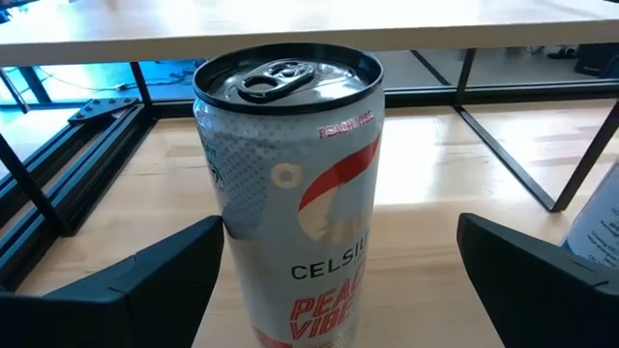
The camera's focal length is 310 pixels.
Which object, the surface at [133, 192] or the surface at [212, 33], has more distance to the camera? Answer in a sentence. The surface at [133, 192] lies farther out.
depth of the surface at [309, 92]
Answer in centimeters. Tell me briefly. Approximately 9.0 centimetres.
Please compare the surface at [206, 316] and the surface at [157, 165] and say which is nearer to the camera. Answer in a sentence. It looks like the surface at [206, 316] is nearer.
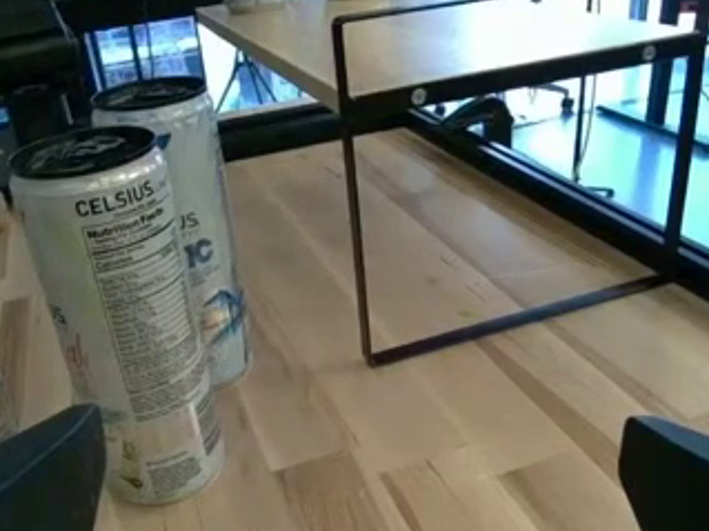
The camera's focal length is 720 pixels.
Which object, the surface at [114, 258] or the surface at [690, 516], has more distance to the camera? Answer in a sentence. The surface at [114, 258] lies farther out.
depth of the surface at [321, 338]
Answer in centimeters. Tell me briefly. Approximately 42.6 centimetres.
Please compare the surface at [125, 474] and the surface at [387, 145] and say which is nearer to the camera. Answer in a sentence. It looks like the surface at [125, 474] is nearer.
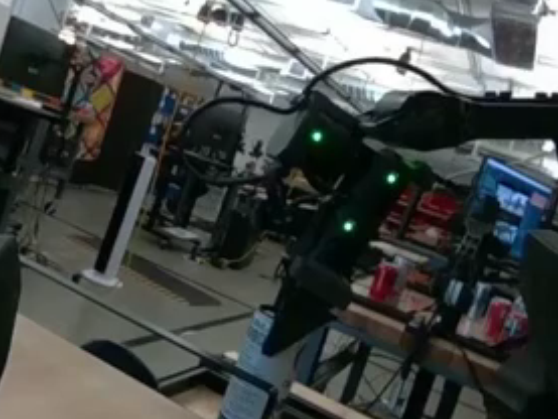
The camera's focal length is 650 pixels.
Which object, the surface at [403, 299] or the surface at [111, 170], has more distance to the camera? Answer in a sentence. The surface at [111, 170] lies farther out.
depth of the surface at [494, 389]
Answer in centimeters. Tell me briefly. Approximately 74.0 centimetres.
